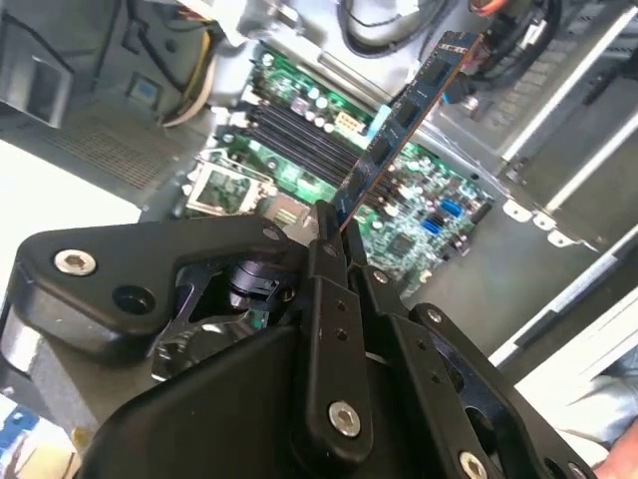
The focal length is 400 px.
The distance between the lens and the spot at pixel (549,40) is 22.4 cm.
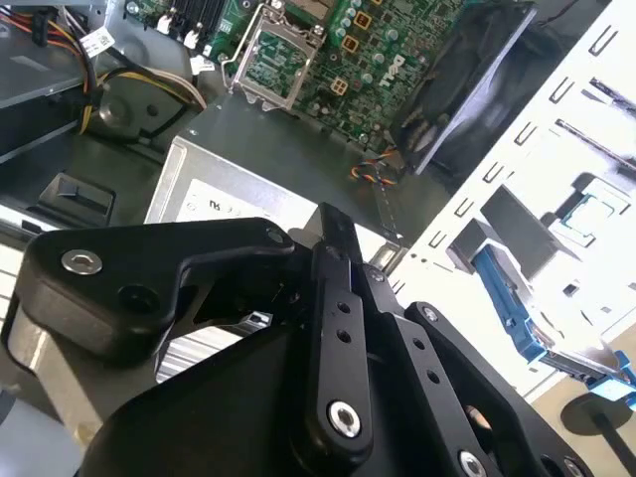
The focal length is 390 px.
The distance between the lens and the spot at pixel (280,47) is 30.8 cm.
